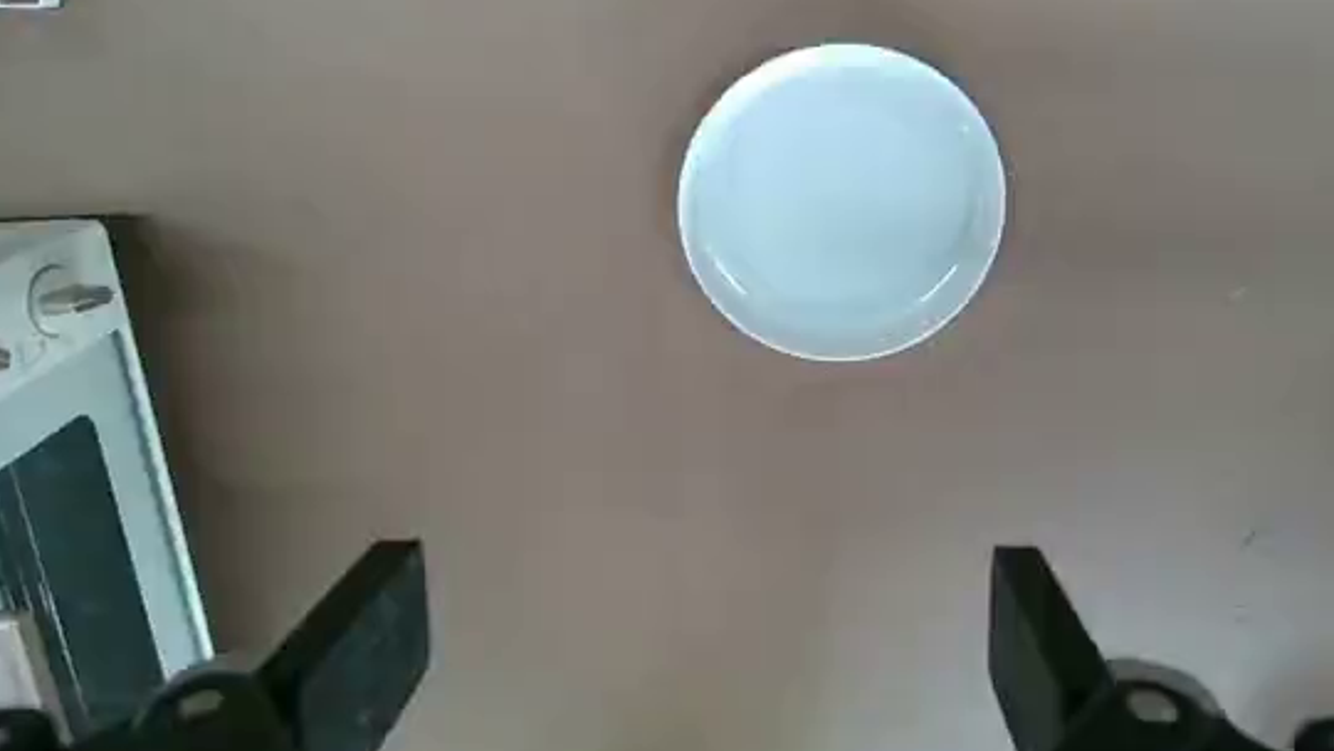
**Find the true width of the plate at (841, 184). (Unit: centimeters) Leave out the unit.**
18.7

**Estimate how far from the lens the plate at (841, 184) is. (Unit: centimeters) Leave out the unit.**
55.8

